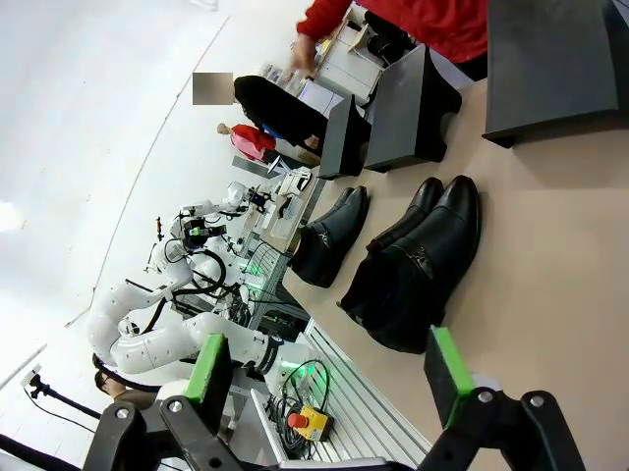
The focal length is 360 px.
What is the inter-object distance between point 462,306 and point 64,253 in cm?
493.9

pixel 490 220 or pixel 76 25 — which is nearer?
pixel 490 220

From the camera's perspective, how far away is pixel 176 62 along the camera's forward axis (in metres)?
3.850

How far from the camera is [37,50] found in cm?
310.6

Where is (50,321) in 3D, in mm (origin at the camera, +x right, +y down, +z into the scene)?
(-3512, 1049, 3715)

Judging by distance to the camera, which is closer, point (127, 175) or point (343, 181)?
point (343, 181)

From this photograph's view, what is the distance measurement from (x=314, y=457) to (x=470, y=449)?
90.6 centimetres

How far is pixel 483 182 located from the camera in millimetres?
494

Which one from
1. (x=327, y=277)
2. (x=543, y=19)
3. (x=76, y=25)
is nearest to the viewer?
(x=543, y=19)

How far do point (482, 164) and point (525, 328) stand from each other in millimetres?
284

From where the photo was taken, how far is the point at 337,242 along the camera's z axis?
834 mm

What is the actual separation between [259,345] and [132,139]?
3.895m

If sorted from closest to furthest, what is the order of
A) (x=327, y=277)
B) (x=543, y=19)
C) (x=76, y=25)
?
1. (x=543, y=19)
2. (x=327, y=277)
3. (x=76, y=25)

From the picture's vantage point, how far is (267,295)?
2206 millimetres

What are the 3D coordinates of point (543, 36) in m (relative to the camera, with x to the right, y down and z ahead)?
(0.282, -0.255, 0.323)

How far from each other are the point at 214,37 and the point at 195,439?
4.831 m

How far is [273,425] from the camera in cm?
106.5

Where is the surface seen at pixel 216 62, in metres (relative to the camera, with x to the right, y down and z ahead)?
(-1.258, -2.297, 4.021)

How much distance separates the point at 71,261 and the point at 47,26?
127.86 inches

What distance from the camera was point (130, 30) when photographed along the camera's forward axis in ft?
11.567

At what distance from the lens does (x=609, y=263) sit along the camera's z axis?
257mm

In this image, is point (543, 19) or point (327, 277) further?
point (327, 277)

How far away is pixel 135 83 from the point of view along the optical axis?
3743mm
